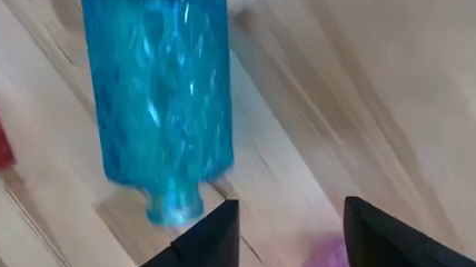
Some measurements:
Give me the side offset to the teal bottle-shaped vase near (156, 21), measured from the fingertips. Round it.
Left: 5 cm
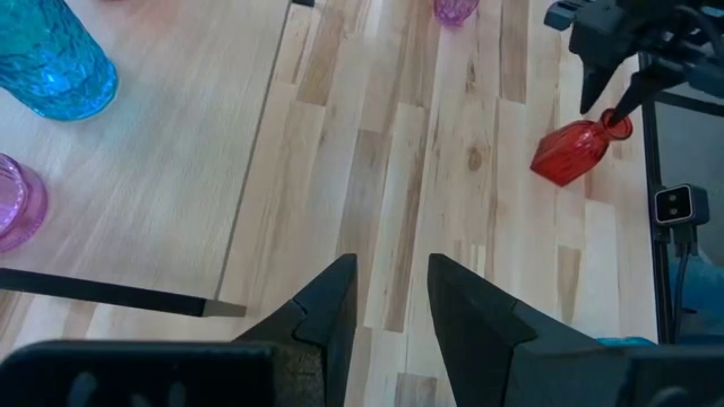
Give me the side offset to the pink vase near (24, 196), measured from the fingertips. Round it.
Left: 22 cm
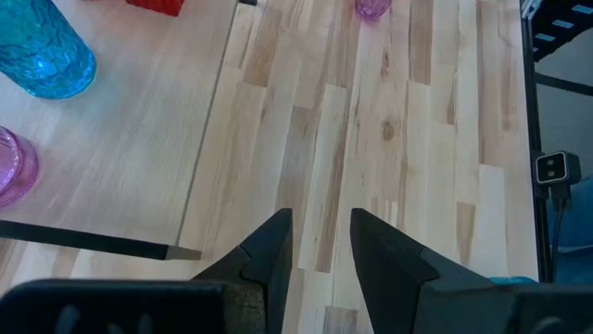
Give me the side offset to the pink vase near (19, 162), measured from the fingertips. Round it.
Left: 22 cm
